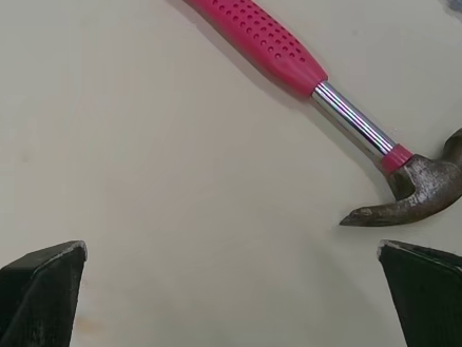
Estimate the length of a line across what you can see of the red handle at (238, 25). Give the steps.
Actual span ≈ 2.0 cm
Edge pixels: (229, 37), (256, 5)
Apparent span = sqrt((256 - 229)^2 + (37 - 5)^2) = 42 px
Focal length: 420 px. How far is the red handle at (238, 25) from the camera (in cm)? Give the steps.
Depth = focal length * actual span / apparent span = 420 * 2.0 / 42 = 20.0 cm
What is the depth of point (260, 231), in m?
0.177
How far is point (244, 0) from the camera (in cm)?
19.8
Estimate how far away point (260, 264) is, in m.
0.172
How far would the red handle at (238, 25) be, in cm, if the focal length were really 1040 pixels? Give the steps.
Depth = focal length * actual span / apparent span = 1040 * 2.0 / 42 = 49.5 cm
